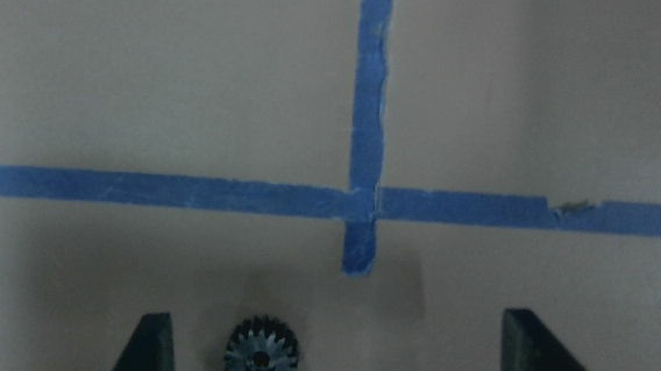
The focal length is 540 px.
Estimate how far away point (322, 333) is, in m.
0.166
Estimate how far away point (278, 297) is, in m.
0.166
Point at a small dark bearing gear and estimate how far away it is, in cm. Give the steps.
Position in the image: (261, 358)
Edge pixels: (225, 357), (297, 357)
Apparent size = 297 − 225 = 72 px
Actual size ≈ 2.2 cm
Distance from the camera = focal length × actual size ÷ apparent size = 540 × 2.2 ÷ 72 = 16.5 cm
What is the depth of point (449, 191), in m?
0.163
